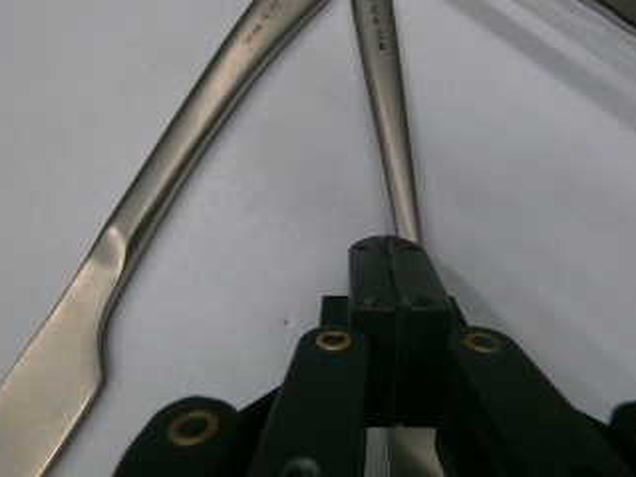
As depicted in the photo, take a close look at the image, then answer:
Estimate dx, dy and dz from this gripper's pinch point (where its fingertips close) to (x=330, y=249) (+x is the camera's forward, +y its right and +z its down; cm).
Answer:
(0.2, -1.1, -0.4)

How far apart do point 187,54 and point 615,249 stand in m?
0.136

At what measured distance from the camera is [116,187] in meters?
0.123

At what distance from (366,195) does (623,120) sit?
0.257 feet

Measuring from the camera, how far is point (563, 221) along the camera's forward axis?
0.112 m

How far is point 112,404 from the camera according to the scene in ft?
0.346

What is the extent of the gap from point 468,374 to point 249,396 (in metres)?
0.060

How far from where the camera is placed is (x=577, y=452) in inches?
1.85

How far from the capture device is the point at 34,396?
107mm

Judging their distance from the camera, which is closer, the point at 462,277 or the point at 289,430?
the point at 289,430

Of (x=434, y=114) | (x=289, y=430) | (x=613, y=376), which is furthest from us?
(x=434, y=114)

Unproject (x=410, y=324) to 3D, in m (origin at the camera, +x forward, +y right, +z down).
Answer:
(0.072, 0.016, 0.015)

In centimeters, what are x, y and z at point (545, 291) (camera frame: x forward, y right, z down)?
(10.6, 5.8, 1.3)

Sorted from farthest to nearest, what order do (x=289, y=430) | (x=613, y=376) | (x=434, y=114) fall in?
(x=434, y=114), (x=613, y=376), (x=289, y=430)

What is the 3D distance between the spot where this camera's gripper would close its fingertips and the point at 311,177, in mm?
30

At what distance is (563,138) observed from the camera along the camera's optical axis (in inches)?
4.71

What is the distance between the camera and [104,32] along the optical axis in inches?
5.56

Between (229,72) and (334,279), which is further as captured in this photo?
(229,72)

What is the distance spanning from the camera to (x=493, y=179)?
0.383ft

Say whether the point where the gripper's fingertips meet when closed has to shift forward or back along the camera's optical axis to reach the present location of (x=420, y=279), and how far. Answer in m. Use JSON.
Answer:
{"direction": "back", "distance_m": 0.032}

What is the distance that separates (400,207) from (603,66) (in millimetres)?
79

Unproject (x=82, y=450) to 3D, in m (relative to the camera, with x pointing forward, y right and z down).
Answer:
(0.103, -0.055, 0.049)

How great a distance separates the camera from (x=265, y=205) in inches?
4.69

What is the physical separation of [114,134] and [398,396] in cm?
10.8

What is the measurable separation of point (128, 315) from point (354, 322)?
2.62 inches

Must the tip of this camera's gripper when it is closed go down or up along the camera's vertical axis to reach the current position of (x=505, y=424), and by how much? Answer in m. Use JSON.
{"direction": "down", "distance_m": 0.016}

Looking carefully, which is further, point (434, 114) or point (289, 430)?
point (434, 114)
